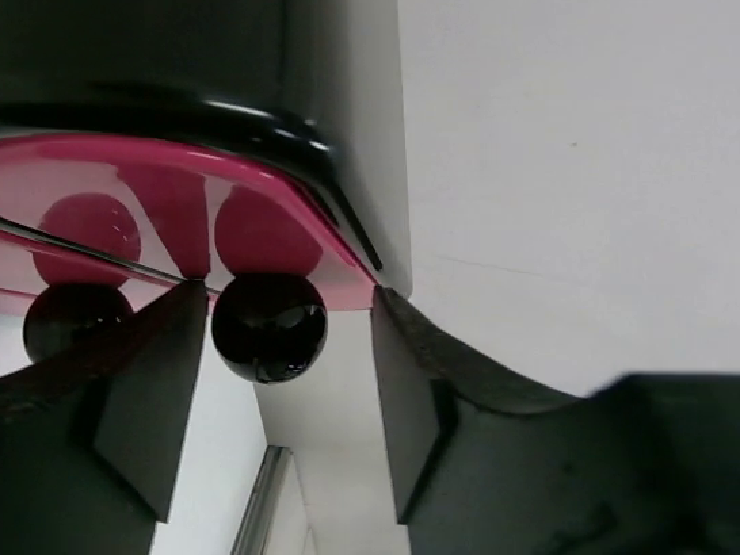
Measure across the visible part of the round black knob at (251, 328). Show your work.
True span ~ 2.9 cm
Edge pixels: (212, 328), (325, 328)
Span in pixels = 325 - 212 = 113 px
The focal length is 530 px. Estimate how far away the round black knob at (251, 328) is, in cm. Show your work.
Depth = focal length * true span / span in pixels = 530 * 2.9 / 113 = 13.6 cm
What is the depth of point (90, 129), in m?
0.060
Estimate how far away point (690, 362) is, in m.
0.497
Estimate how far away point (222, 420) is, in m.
0.471
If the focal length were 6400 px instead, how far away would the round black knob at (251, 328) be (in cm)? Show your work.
Depth = focal length * true span / span in pixels = 6400 * 2.9 / 113 = 164.2 cm
